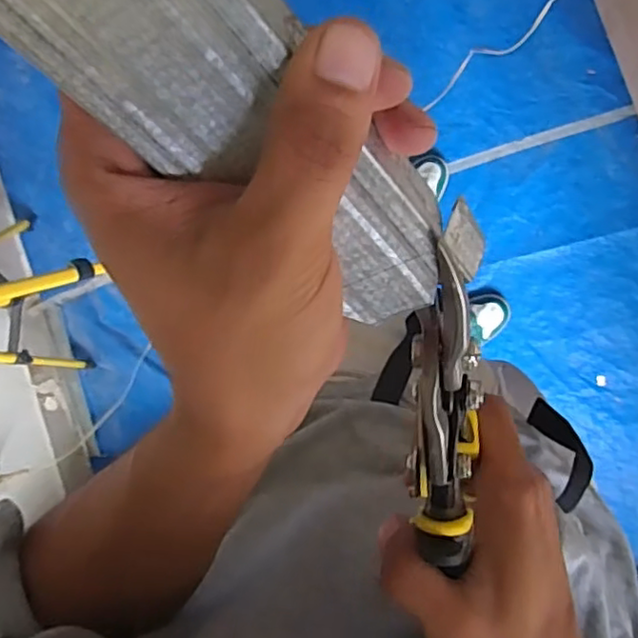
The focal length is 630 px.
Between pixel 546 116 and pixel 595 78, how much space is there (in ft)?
0.427

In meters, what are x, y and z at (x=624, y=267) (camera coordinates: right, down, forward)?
(0.693, -0.121, 1.332)

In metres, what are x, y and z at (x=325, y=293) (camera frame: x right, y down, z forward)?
(0.003, -0.007, 0.160)

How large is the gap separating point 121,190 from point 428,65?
136.2 cm

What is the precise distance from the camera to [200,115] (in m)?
0.148

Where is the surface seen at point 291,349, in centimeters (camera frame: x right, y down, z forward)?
(-0.6, 0.7, 16.3)

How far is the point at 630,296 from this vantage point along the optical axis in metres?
1.349

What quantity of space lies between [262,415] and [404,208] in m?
0.069

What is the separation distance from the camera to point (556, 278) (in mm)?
1366

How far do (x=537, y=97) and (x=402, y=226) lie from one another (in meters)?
1.302

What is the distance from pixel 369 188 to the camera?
0.528 ft

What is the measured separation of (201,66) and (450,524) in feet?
0.645

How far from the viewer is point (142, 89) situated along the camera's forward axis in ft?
0.472

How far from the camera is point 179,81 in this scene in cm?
14.2

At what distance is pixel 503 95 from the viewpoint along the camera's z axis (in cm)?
132.2

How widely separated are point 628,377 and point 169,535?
4.498ft

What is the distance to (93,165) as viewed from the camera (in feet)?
0.521

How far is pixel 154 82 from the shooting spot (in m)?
0.142
